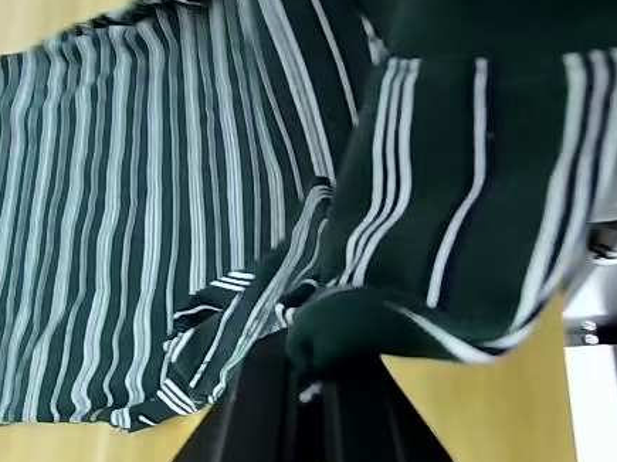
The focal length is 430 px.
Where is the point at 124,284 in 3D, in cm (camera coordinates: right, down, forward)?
(-11.1, 3.2, 25.4)

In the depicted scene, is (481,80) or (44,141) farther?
(44,141)

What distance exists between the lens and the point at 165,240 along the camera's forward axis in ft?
0.844

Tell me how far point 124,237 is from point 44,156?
11.3cm

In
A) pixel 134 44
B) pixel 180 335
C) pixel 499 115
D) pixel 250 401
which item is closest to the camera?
pixel 250 401

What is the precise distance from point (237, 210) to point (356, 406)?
0.192m

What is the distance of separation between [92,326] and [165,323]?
0.054 m

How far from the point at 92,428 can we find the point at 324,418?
221 mm

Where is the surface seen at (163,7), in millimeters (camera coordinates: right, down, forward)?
(-103, -156, 329)

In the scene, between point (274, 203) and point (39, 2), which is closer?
point (274, 203)

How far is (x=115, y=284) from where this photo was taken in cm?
25.7

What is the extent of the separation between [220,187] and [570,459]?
0.701ft

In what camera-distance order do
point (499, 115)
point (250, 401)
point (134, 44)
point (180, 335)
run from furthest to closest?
point (134, 44) → point (180, 335) → point (499, 115) → point (250, 401)

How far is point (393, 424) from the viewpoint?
6.1 centimetres

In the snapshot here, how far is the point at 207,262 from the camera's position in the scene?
0.239m

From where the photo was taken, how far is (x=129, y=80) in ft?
1.057

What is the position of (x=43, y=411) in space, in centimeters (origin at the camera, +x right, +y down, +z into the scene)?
(-15.9, 10.7, 24.1)

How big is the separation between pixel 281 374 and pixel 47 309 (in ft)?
0.855

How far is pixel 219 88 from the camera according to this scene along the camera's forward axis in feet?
0.936

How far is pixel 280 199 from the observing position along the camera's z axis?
0.233 meters

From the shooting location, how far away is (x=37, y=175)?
12.62 inches

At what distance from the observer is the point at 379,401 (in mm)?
65

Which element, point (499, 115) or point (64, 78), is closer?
point (499, 115)
